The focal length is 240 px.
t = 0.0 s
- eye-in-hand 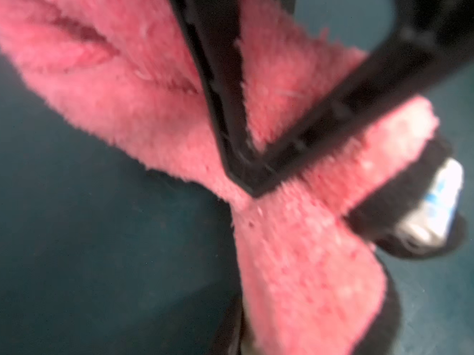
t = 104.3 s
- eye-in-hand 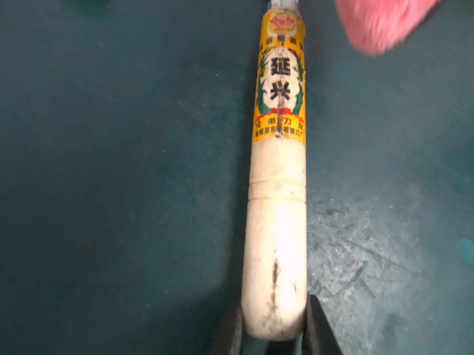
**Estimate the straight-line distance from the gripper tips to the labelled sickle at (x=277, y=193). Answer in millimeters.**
47 mm, roughly.

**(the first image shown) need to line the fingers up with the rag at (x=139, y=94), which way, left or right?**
Left, no doubt.

